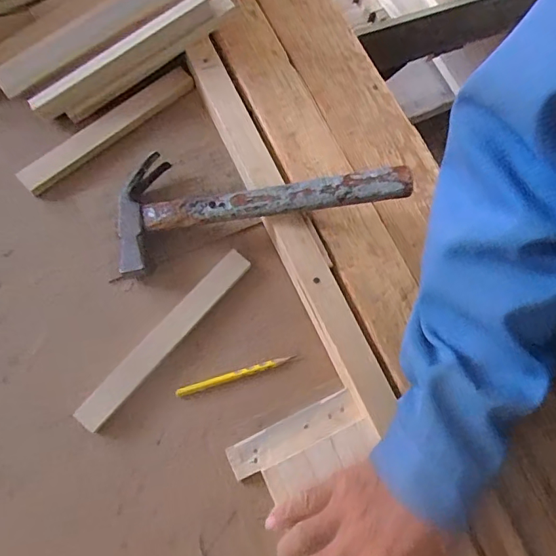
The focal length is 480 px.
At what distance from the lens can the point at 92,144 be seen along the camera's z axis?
0.494 m

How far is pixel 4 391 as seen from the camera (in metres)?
0.446

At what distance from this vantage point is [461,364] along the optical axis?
34.8cm

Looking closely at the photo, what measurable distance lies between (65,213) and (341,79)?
1.136 ft

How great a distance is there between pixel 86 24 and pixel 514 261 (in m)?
0.448

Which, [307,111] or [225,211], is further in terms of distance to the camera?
[307,111]

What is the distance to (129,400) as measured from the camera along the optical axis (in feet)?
1.472

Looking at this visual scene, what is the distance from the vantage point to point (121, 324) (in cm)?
46.4

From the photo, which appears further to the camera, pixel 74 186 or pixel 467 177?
pixel 74 186

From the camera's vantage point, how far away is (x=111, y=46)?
0.480 metres

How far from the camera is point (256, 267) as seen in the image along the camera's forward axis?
1.674 feet

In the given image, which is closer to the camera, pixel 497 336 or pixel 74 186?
pixel 497 336

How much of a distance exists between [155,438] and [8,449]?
0.429 ft

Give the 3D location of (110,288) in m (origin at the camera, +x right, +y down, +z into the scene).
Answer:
(-0.166, 0.011, 0.477)

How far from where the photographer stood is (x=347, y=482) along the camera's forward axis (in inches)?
15.67

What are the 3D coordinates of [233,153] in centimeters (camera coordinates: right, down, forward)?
(-4.8, -13.7, 52.6)

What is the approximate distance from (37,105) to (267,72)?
9.70 inches

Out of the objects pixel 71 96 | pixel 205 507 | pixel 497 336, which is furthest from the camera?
pixel 71 96

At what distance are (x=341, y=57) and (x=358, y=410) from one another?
0.411 metres

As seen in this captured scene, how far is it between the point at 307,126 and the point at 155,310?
0.841 ft

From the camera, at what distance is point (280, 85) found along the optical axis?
0.540 meters

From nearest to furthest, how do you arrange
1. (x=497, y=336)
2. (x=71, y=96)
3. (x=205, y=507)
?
(x=497, y=336) → (x=205, y=507) → (x=71, y=96)

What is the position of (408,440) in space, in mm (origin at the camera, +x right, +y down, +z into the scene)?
(103, 128, 378)
